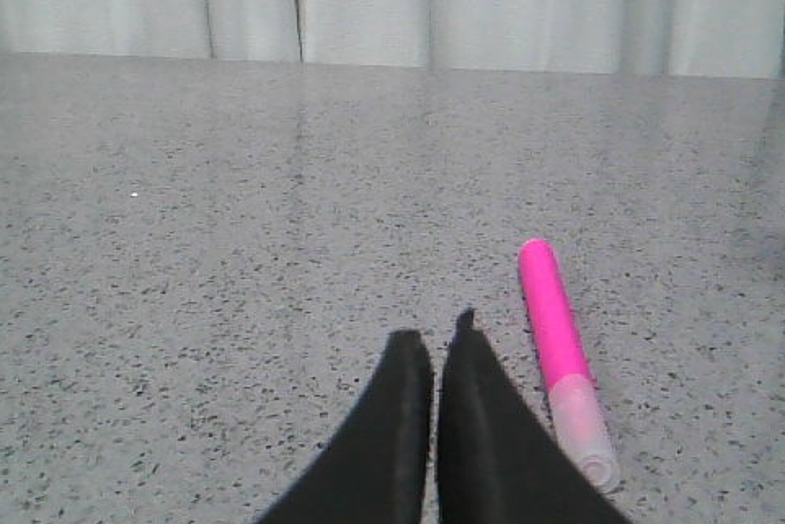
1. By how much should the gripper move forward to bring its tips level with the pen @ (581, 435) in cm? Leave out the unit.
9.7
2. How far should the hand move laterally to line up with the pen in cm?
4.3 to the right
